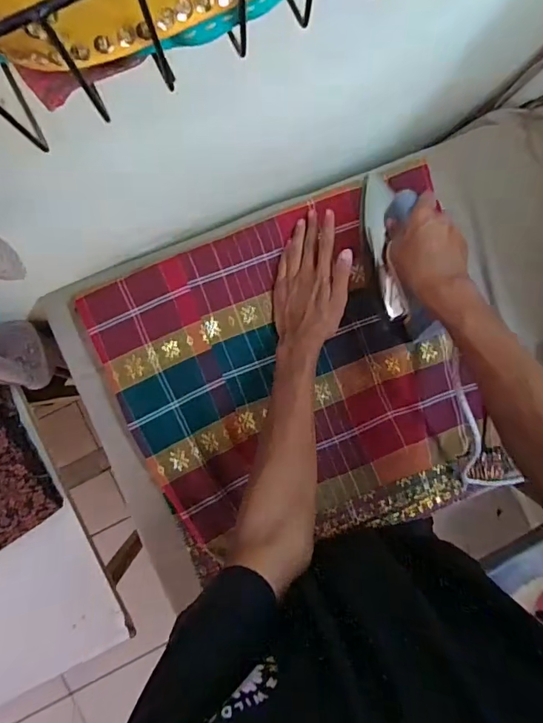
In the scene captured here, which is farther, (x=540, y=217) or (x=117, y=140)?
(x=540, y=217)

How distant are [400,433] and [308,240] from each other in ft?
0.924

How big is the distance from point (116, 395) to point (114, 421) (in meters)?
0.038

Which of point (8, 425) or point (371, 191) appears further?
point (8, 425)

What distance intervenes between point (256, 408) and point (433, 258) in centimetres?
28.4

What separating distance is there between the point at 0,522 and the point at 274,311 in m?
0.499

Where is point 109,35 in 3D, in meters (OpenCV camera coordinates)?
(-0.049, -0.099, 0.136)

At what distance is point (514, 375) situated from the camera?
0.388 meters

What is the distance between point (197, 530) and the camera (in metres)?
0.574

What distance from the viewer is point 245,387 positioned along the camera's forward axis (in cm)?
59.8

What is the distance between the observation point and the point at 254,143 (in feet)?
1.827

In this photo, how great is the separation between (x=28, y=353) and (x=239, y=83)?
432 mm

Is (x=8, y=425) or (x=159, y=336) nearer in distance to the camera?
(x=159, y=336)

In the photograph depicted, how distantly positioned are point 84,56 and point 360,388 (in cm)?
51.0

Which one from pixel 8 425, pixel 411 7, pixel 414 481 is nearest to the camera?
pixel 411 7

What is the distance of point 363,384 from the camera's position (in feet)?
1.969

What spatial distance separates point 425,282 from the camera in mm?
476

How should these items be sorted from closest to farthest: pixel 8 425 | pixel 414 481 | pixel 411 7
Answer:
pixel 411 7, pixel 414 481, pixel 8 425

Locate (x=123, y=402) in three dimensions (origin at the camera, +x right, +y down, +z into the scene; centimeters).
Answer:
(-18.8, 5.2, 57.1)

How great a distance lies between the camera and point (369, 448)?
59.2 cm

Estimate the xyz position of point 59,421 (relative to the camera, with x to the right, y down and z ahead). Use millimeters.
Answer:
(-492, 140, 1040)

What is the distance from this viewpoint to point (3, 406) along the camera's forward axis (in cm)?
66.3

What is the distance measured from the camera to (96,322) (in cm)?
56.1
